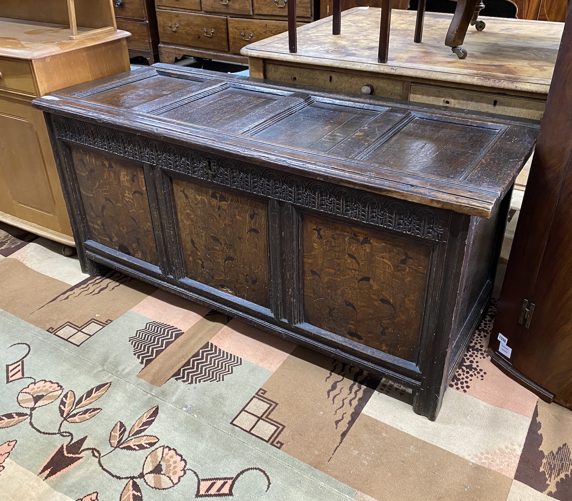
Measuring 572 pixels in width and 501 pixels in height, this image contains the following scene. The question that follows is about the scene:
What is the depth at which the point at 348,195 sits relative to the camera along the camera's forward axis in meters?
1.32

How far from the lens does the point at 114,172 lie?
1806mm

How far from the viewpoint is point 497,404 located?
159 centimetres

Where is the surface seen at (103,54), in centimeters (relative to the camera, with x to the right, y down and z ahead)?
(-75, -81, 209)

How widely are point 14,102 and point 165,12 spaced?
2277 millimetres

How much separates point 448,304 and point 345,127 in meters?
0.63

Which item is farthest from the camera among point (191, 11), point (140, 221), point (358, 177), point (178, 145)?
point (191, 11)

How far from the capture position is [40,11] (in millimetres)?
2385

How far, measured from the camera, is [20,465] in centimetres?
142

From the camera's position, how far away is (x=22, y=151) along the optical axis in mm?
2127

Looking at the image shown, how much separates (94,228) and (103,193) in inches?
8.3

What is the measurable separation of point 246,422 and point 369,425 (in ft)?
1.22

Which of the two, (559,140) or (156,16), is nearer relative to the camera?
(559,140)

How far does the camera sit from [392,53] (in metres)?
2.00

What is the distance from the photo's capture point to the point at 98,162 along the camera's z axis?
6.03 ft

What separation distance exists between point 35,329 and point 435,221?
152 centimetres

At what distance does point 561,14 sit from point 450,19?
2.97 feet

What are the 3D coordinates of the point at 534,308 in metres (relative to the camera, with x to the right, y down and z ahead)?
(0.74, 0.17, 1.52)

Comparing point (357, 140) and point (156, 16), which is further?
point (156, 16)

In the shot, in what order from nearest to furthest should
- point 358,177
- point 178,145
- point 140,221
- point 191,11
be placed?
point 358,177 → point 178,145 → point 140,221 → point 191,11

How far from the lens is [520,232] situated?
1.50 metres

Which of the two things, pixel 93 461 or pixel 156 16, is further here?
pixel 156 16

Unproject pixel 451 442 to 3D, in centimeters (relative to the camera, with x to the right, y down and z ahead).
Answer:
(48, 56, 147)
